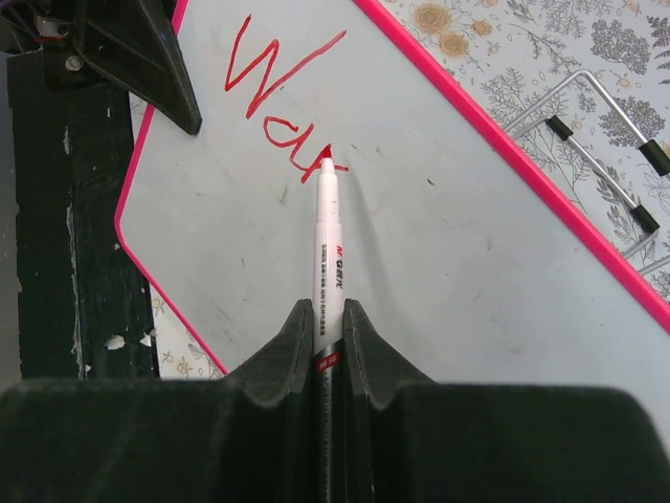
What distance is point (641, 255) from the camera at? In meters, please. 0.373
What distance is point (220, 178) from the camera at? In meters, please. 0.248
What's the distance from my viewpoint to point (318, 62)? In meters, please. 0.185
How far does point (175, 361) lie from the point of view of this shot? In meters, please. 0.361
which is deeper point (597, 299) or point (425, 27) point (425, 27)
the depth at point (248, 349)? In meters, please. 0.301
